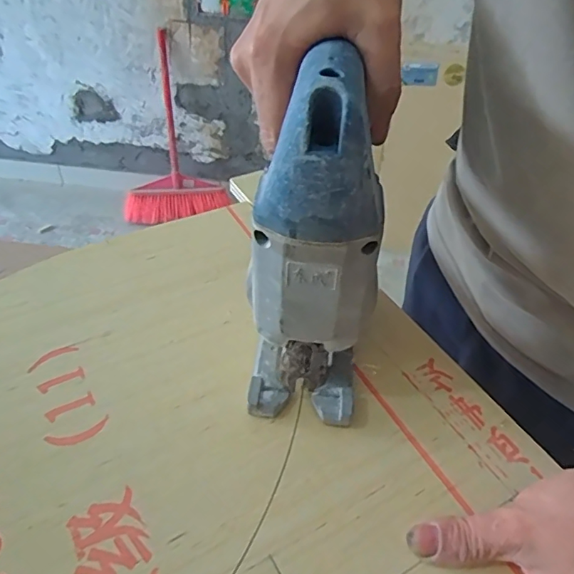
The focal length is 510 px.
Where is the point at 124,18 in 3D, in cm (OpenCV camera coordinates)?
(-45.5, -75.2, 141.8)

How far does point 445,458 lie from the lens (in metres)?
0.315

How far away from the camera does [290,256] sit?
0.823ft

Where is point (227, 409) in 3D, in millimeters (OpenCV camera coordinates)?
(-39, 80, 331)

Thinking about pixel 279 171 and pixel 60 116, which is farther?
pixel 60 116

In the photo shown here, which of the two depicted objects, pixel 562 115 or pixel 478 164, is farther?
pixel 478 164

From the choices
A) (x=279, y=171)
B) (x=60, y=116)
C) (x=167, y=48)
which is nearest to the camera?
(x=279, y=171)

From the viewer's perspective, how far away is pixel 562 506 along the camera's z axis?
24.5 cm

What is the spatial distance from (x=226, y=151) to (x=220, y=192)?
0.487 feet

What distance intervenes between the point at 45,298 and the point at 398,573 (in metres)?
0.310

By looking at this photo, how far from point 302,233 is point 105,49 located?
1.514m

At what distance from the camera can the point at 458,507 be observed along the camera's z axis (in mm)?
291

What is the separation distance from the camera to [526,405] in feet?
1.374

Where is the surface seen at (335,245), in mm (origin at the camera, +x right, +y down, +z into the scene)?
(23, -20, 243)

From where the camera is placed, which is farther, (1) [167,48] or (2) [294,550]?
(1) [167,48]

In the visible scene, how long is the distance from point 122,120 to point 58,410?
1.489m

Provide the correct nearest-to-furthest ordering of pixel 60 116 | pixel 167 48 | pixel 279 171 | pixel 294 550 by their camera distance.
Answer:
pixel 279 171 → pixel 294 550 → pixel 167 48 → pixel 60 116

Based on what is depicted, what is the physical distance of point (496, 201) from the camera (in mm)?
307

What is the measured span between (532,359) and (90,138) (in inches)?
64.02

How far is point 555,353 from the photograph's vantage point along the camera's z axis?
385 millimetres

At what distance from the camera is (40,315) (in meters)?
0.378

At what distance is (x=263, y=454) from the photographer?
1.018 feet

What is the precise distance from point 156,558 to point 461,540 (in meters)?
0.160
